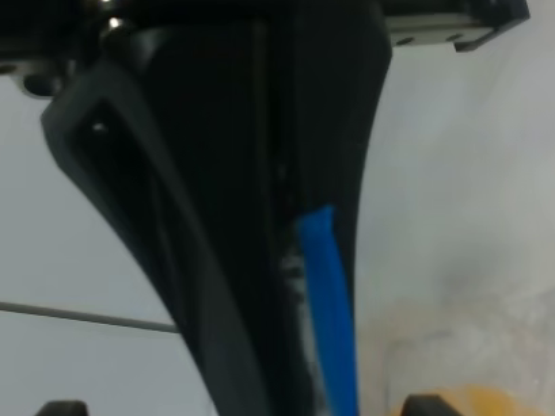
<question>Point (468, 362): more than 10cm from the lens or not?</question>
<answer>Yes.</answer>
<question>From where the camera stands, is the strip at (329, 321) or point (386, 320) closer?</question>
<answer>The strip at (329, 321).</answer>
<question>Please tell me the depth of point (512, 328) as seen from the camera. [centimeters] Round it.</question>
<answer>Approx. 31cm.</answer>
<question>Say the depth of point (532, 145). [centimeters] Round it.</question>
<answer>Approx. 32cm.</answer>
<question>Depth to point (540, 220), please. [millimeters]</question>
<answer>Approx. 307mm.</answer>
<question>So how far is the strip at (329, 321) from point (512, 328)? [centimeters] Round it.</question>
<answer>Approx. 21cm.</answer>
